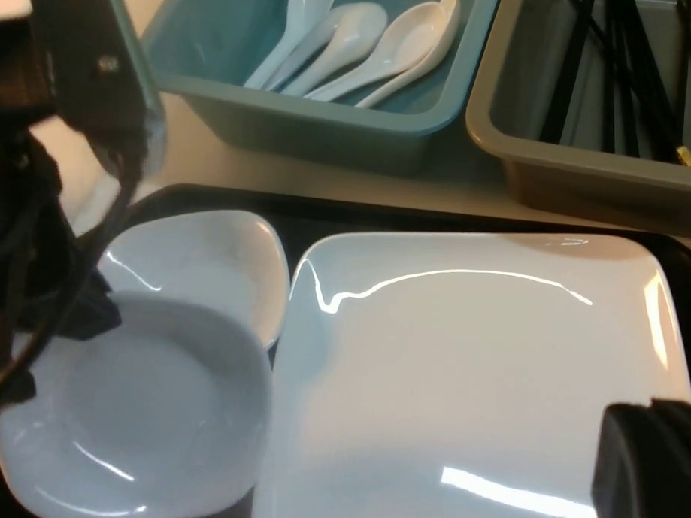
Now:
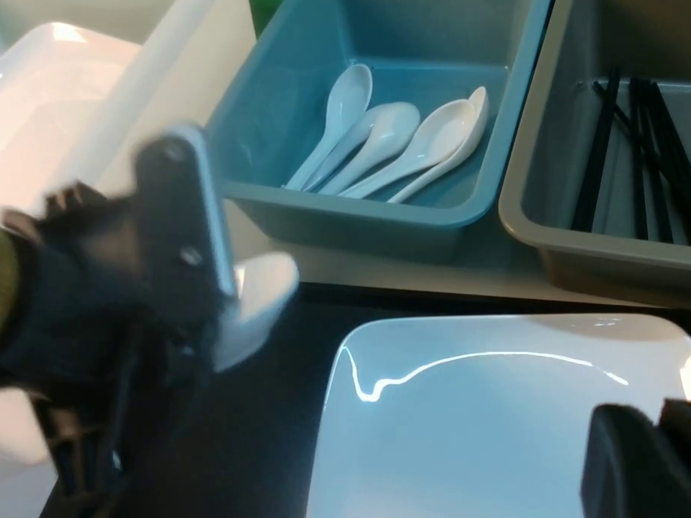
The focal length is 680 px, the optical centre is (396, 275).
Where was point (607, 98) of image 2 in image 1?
[582, 10]
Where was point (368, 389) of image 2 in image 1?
[328, 301]
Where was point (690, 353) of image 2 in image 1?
[656, 276]
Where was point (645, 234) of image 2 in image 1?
[612, 151]
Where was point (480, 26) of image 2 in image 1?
out of view
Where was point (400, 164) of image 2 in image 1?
[366, 69]
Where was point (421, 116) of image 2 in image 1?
[388, 18]
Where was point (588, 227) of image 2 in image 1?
[556, 140]
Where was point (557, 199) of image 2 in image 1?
[526, 112]
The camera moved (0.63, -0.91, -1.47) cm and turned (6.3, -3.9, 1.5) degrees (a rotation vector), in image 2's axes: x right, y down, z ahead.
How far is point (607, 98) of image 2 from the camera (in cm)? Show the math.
Same point in image 1: (582, 10)
Lens distortion: small
Corrected for the turn = (582, 10) rotated by (-6.3, 3.9, -1.5) degrees = (619, 83)
Parallax in y = 83 - 98 = -15 px
Pixels from centre = 83 - 275 = -192 px
Depth = (focal length × move down - pixels from centre × move ahead) / parallax = (680 × (-0.91) - (-192) × (-1.47)) / (-15) = (-618.8 - 282.24) / (-15) = -901.04 / (-15) = 60.1 cm
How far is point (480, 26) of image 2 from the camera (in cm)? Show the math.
Same point in image 1: out of view, so can't triangulate
Estimated depth ≈ 63.5 cm
